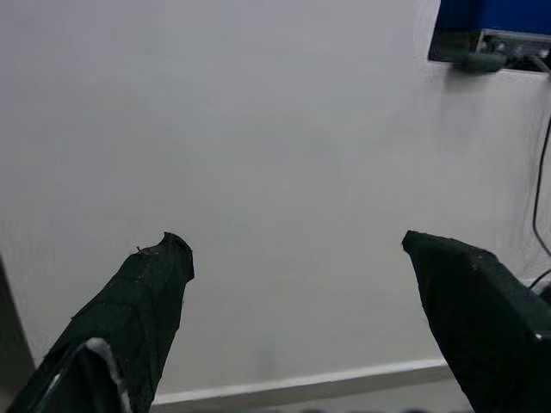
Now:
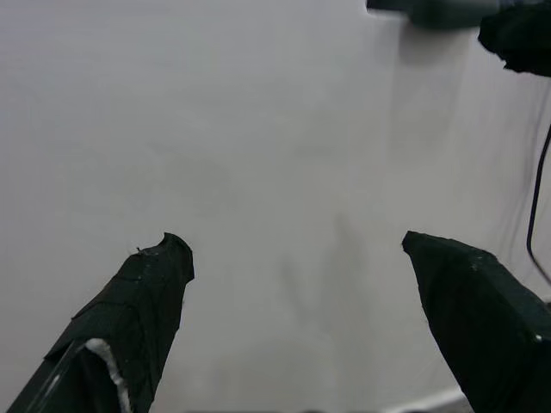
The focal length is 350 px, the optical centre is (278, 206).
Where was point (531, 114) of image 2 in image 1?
[534, 130]
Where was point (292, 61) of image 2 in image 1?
[378, 90]
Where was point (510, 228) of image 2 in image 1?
[519, 212]
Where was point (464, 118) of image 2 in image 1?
[485, 130]
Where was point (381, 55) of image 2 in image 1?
[432, 88]
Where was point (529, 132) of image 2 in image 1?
[533, 143]
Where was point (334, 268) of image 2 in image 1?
[389, 226]
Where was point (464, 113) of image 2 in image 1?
[485, 126]
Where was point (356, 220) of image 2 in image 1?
[407, 193]
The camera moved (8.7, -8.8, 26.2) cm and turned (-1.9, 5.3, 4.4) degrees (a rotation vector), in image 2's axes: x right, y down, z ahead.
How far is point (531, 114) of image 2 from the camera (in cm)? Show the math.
Same point in image 1: (534, 130)
Lens distortion: small
With the camera's turn undone = (534, 130) rotated by (1.9, -5.3, -4.4) degrees = (483, 105)
Shift in x = 483 - 531 = -48 px
Pixels from centre = 483 - 278 = 205 px
Depth = (focal length * move right - pixels from centre * move ahead) / shift = (350 * 8.7 - 205 * 26.2) / (-48) = (3045 - 5371) / (-48) = -2326 / (-48) = 48.5 cm
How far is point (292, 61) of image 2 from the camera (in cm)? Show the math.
Same point in image 1: (378, 90)
Lens distortion: small
With the camera's turn undone = (378, 90) rotated by (1.9, -5.3, -4.4) degrees = (335, 73)
Shift in x = 335 - 292 = 43 px
Pixels from centre = 335 - 278 = 57 px
Depth = (focal length * move right - pixels from centre * move ahead) / shift = (350 * 8.7 - 57 * 26.2) / 43 = (3045 - 1493.4) / 43 = 1551.6 / 43 = 36.1 cm
